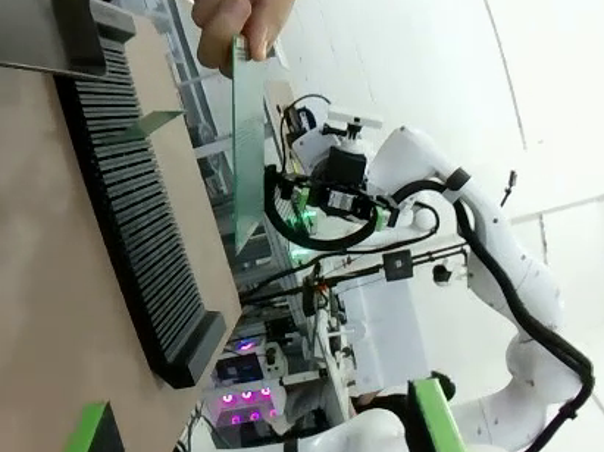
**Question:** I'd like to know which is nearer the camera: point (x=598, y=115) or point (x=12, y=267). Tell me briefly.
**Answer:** Of point (x=598, y=115) and point (x=12, y=267), the lower depth value goes to point (x=12, y=267).

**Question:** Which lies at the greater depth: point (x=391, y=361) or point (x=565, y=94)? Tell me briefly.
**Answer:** Between point (x=391, y=361) and point (x=565, y=94), the greater distance from the camera belongs to point (x=565, y=94).

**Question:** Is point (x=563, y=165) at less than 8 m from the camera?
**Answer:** Yes

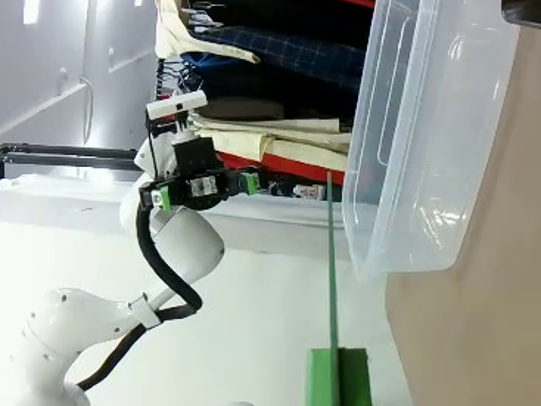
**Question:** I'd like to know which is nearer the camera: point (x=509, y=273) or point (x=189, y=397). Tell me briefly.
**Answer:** Of point (x=509, y=273) and point (x=189, y=397), the lower depth value goes to point (x=509, y=273).

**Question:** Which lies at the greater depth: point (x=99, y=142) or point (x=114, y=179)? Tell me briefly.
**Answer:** Between point (x=99, y=142) and point (x=114, y=179), the greater distance from the camera belongs to point (x=99, y=142).

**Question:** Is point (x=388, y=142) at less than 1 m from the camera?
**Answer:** Yes

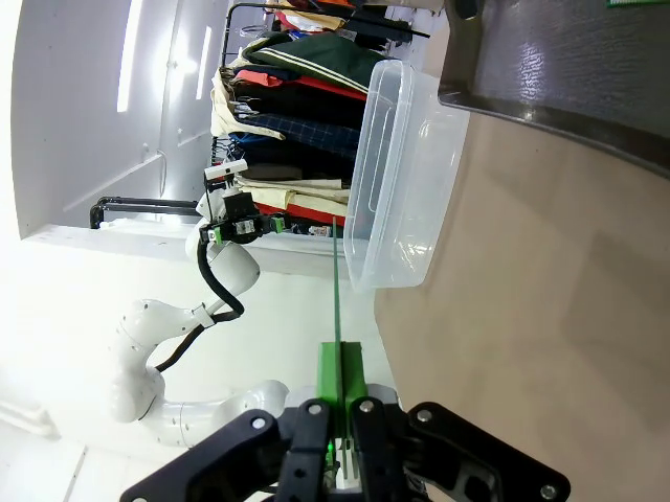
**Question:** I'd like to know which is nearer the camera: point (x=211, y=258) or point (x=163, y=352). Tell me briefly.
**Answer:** Of point (x=211, y=258) and point (x=163, y=352), the lower depth value goes to point (x=211, y=258).

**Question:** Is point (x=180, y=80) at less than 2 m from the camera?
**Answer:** No

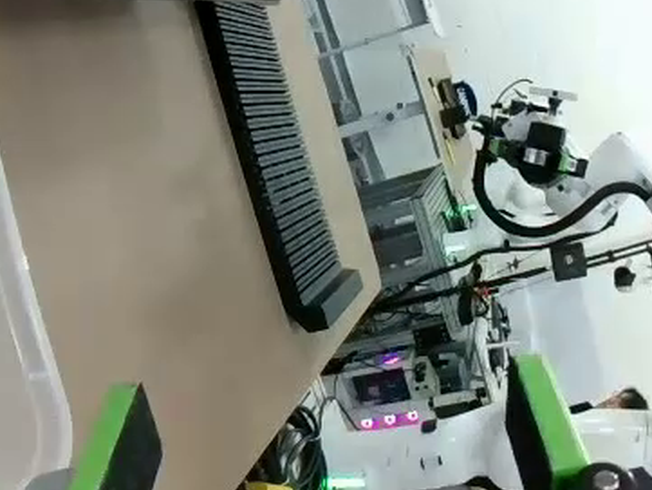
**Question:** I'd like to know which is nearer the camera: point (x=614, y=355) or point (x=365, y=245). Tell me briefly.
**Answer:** Of point (x=614, y=355) and point (x=365, y=245), the lower depth value goes to point (x=365, y=245).

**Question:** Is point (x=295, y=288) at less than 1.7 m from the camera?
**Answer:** Yes

